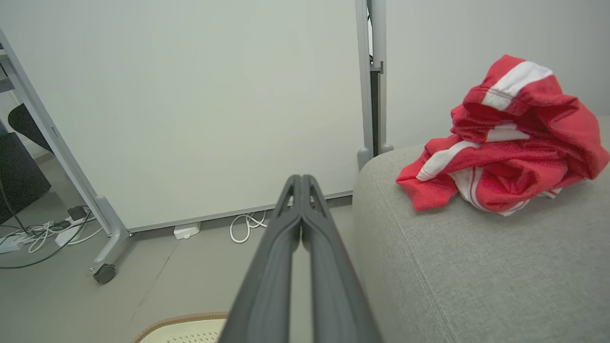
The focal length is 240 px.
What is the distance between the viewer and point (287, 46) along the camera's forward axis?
2.059 ft

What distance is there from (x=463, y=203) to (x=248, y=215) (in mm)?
778

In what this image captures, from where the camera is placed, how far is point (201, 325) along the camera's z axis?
45.1 cm

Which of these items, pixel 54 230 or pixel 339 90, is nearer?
pixel 339 90

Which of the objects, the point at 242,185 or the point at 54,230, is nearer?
the point at 242,185

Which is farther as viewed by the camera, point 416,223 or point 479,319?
point 416,223

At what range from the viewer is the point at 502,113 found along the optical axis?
0.822 ft

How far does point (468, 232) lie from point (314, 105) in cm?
53.9

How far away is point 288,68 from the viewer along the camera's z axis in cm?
65.3

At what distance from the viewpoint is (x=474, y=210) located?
283mm

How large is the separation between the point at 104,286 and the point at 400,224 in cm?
96.4

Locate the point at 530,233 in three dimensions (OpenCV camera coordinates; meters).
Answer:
(0.241, 0.067, 0.236)

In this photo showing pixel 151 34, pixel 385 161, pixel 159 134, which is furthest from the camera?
pixel 159 134

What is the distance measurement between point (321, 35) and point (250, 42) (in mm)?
192

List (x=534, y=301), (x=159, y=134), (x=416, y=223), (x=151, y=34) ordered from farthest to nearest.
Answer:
(x=159, y=134)
(x=151, y=34)
(x=416, y=223)
(x=534, y=301)

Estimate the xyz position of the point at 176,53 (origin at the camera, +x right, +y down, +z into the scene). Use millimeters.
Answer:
(-343, -318, 623)

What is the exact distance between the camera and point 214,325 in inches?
17.69

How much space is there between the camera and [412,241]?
29.0 cm

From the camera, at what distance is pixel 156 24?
0.59 metres

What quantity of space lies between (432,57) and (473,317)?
0.68 metres

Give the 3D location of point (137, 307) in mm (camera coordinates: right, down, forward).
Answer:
(-488, 404, 665)

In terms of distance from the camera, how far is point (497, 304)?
195mm

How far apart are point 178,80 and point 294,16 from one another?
1.195 ft
